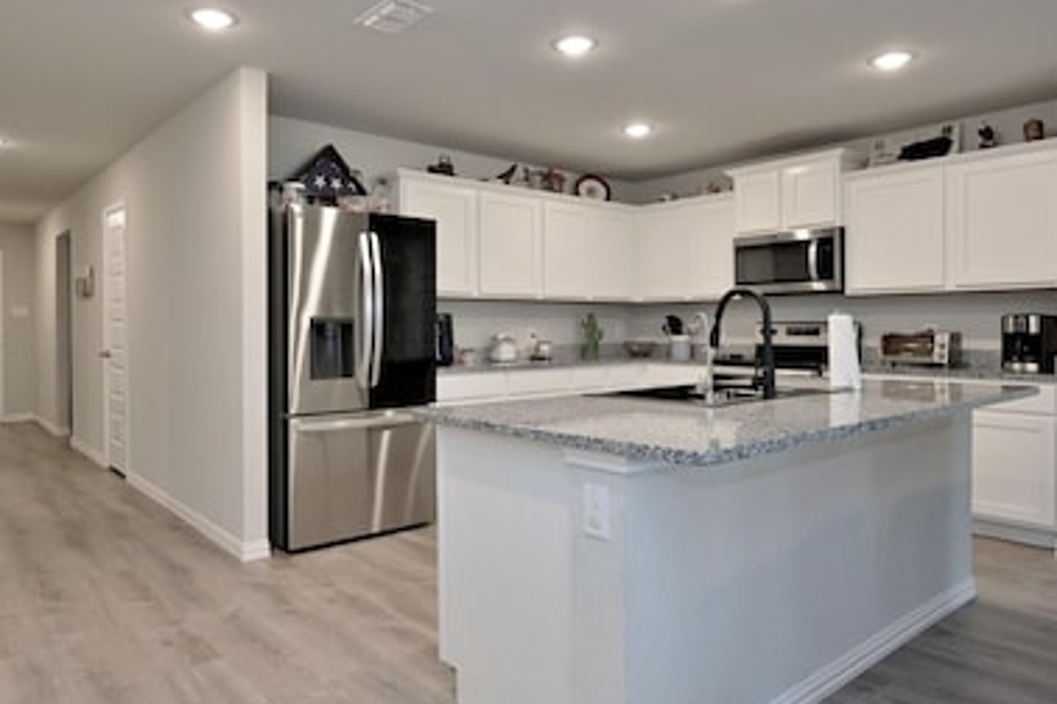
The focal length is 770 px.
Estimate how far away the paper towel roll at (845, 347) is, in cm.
281.4
